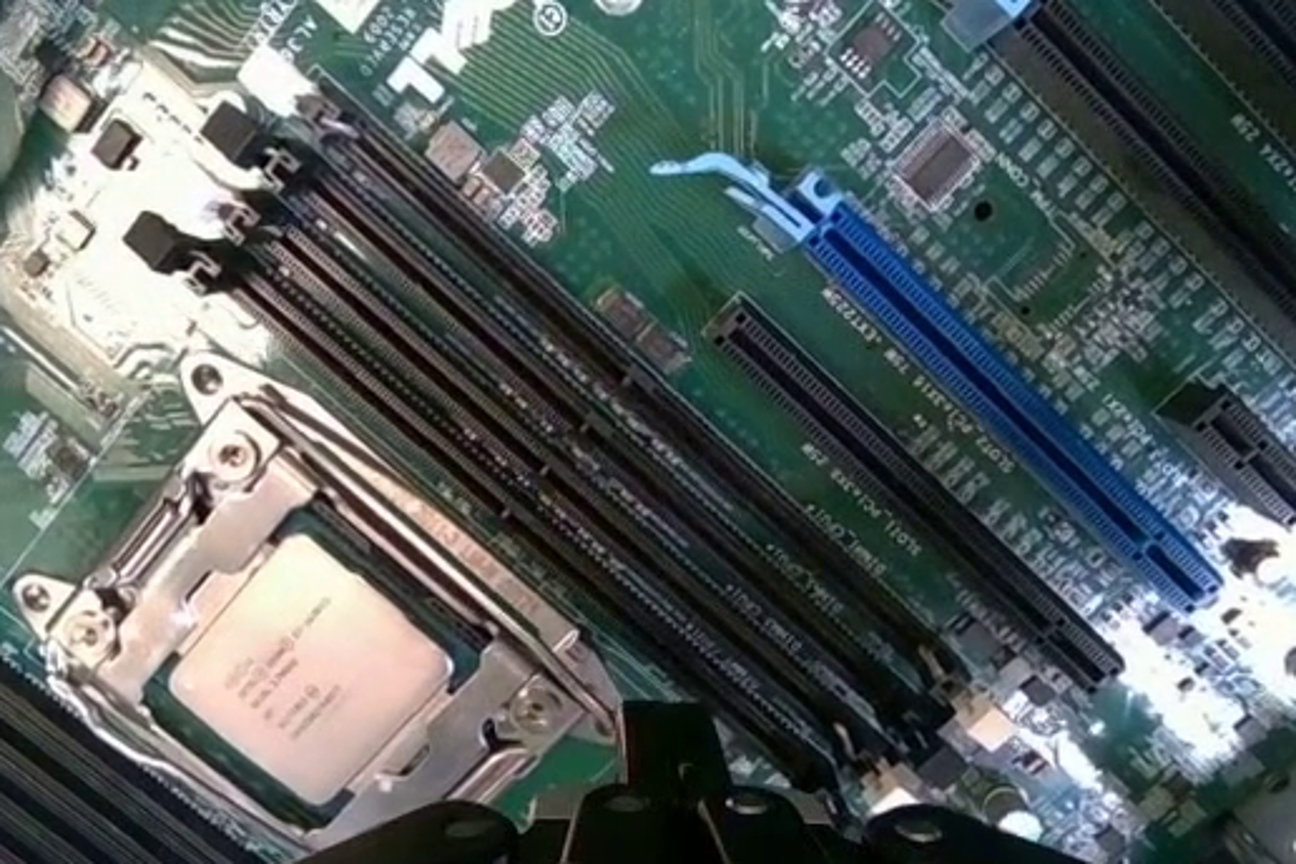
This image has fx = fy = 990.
**Question:** Looking at the cpu at [312, 674], how wide is it? No need to be exact.
**Answer:** 4 cm

**Question:** Depth reading at the cpu at [312, 674]? No need to be exact.
**Answer:** 18 cm

**Question:** Give an estimate of the distance between the cpu at [312, 674] and the green motherboard at [784, 96]. No need to be exact.
**Answer:** 13 cm

